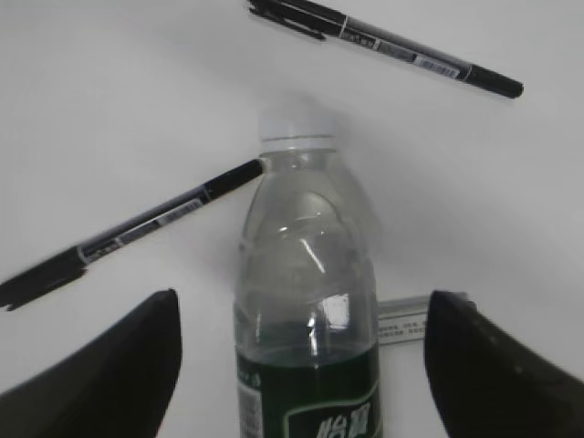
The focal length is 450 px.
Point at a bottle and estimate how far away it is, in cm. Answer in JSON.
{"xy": [290, 233], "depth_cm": 21.4}
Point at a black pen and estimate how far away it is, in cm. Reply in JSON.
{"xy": [307, 17], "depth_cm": 21.1}
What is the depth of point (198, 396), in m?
0.217
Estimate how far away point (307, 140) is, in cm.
21.4
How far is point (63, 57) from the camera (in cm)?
21.0
